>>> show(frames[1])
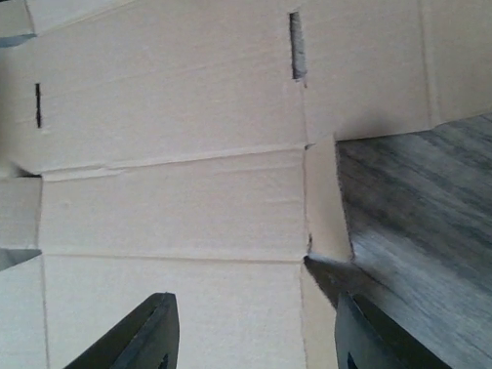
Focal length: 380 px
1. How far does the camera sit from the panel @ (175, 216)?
Looks like 200 millimeters.
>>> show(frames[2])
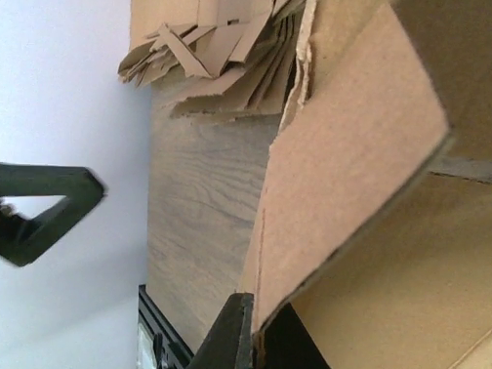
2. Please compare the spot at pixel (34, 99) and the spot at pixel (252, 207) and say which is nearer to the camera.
The spot at pixel (252, 207) is closest.
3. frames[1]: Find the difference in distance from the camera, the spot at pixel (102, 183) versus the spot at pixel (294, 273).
The spot at pixel (102, 183) sits 55 millimeters further back.
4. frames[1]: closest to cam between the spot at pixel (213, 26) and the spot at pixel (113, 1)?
The spot at pixel (213, 26) is closer.
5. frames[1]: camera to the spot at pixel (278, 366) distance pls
About 174 millimeters.
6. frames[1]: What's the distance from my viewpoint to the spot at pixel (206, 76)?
The camera is 192 millimeters from the spot at pixel (206, 76).
